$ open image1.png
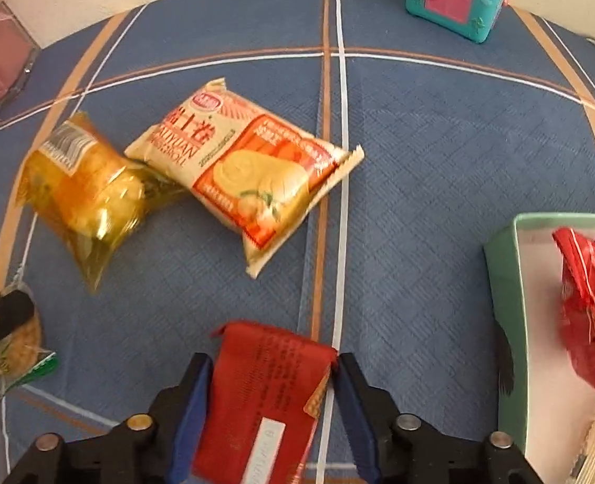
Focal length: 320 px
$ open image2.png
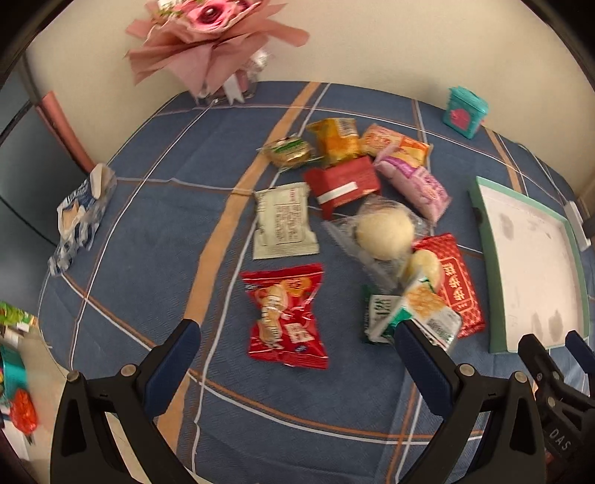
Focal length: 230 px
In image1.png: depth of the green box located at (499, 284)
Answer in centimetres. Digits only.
11.8
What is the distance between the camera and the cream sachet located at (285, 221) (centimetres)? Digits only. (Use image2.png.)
25.0
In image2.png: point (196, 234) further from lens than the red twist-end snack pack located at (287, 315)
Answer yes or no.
yes
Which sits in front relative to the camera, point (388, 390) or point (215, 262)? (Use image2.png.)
point (388, 390)
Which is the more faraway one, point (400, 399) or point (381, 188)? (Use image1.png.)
point (381, 188)
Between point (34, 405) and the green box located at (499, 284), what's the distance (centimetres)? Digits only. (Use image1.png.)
25.1
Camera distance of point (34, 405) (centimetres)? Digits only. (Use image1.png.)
12.3
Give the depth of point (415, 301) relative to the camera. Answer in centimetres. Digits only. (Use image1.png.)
13.0
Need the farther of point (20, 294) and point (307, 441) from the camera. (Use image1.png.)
point (20, 294)
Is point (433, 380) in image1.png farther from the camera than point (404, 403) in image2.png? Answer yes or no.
no
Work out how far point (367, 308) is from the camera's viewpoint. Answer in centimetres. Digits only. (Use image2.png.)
21.9
